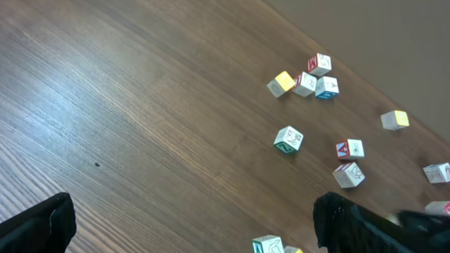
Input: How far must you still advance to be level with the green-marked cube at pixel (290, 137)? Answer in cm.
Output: 27.7cm
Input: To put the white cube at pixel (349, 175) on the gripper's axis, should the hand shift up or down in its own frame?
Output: Down
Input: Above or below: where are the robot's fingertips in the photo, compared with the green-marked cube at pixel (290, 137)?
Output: Below
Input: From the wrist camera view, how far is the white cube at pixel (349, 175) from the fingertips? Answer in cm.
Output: 40.5cm
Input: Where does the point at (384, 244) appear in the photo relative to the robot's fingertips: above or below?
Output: Below
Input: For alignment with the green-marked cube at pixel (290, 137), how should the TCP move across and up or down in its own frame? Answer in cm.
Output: Right by 14.4cm and down by 13.6cm
